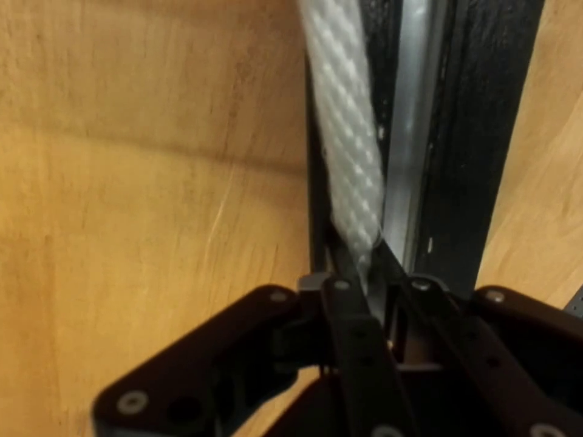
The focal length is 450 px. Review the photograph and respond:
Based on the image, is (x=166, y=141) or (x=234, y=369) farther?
(x=166, y=141)

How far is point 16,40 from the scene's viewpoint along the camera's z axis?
176 millimetres

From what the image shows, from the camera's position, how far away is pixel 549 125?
0.212 metres

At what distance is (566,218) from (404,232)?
127 mm

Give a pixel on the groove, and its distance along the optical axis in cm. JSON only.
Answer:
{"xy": [413, 122], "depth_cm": 14.9}

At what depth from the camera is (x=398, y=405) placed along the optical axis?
75mm

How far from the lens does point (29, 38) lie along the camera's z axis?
17.6 centimetres

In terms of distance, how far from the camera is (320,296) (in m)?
0.128

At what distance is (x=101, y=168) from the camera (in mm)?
209

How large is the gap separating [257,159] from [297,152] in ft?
0.063

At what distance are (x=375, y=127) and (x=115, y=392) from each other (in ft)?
0.351

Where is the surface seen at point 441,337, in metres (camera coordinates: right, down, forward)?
(0.033, 0.026, 0.098)

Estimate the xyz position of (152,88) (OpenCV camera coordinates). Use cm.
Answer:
(-6.0, -5.6, 19.0)

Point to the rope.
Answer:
(348, 122)

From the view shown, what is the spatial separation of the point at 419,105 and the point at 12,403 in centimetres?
32.3

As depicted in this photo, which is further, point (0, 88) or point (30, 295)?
point (30, 295)

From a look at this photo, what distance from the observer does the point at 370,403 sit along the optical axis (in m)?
0.075

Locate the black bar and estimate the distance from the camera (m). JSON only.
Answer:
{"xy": [478, 133], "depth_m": 0.149}

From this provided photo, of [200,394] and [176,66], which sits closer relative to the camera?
[200,394]

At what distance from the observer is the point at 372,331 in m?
0.099
